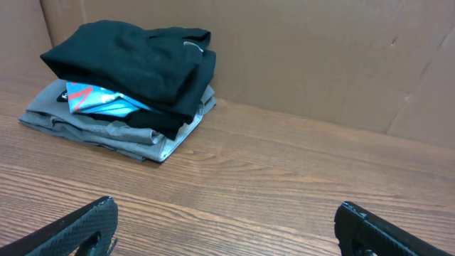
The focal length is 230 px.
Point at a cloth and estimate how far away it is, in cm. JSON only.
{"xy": [152, 65], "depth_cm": 33.9}
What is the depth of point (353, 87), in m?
0.563
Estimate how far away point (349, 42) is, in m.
0.515
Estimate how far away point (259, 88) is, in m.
0.594
